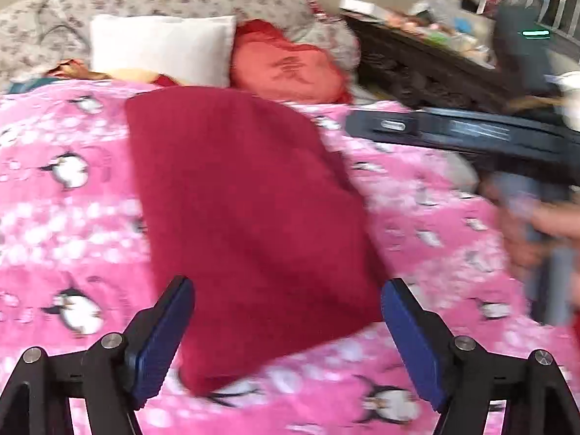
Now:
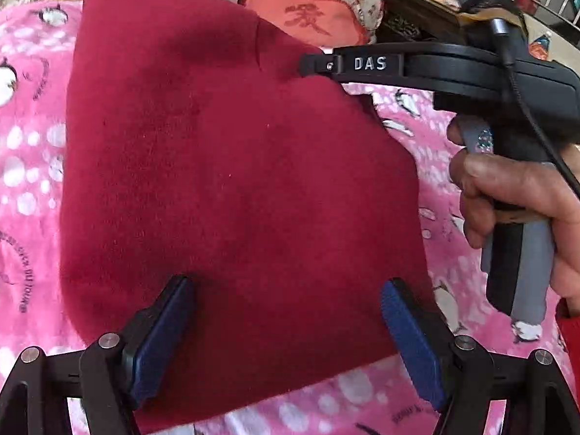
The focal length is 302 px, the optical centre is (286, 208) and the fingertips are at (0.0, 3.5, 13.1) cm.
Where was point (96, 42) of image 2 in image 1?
[147, 140]
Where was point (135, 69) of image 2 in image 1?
[183, 157]
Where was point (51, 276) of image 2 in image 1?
[144, 301]
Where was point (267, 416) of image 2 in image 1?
[295, 371]
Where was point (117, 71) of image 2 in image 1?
[169, 160]
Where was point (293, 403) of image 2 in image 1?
[310, 362]
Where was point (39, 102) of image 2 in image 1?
[109, 183]
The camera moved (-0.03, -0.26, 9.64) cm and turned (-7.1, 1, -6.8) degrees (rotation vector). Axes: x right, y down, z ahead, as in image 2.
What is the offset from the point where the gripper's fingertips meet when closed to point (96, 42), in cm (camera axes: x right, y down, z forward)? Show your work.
Same point in image 1: (147, 140)
Lens distortion: too large to triangulate
Depth ≈ 12.5 cm
Right of the camera ≈ -10.6 cm
Down from the camera ≈ -9.2 cm
Offset = (right, down, depth) - fingertips = (-10.6, -9.2, 12.5) - (0.0, 3.5, 13.1) = (-10.6, -12.7, -0.6) cm
If I closed now, would that point be between the fingertips? no
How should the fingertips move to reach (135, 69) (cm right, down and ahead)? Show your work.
Same point in image 1: (183, 157)
Lens distortion: too large to triangulate
Depth ≈ 12.5 cm
Right of the camera ≈ -7.5 cm
Down from the camera ≈ -6.9 cm
Offset = (right, down, depth) - fingertips = (-7.5, -6.9, 12.5) - (0.0, 3.5, 13.1) = (-7.5, -10.4, -0.6) cm
If I closed now, would that point be between the fingertips? no
